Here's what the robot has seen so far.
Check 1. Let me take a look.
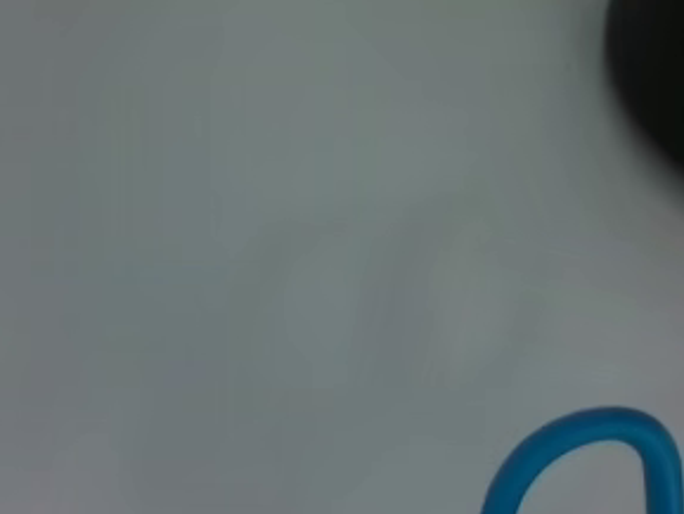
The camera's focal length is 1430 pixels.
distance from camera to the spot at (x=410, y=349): 286 mm
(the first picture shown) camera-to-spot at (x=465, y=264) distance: 290 mm
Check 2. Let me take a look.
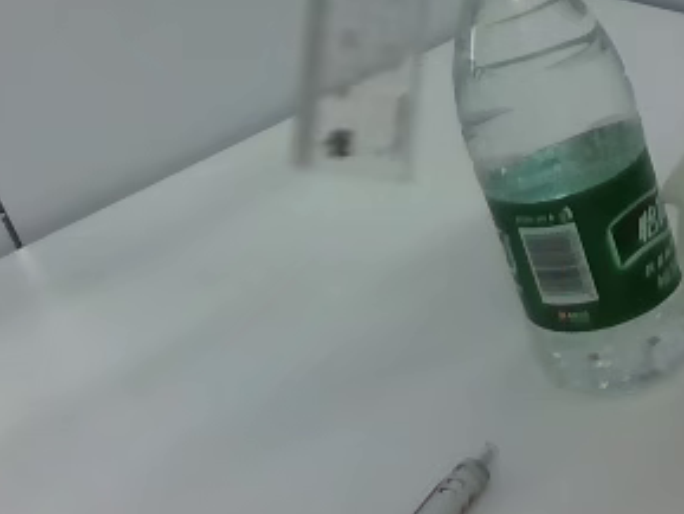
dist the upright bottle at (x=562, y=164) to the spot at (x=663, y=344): 80 mm
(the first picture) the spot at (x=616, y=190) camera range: 292 mm
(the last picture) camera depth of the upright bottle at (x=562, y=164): 476 mm
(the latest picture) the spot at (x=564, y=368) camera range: 521 mm
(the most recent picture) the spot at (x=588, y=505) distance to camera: 467 mm
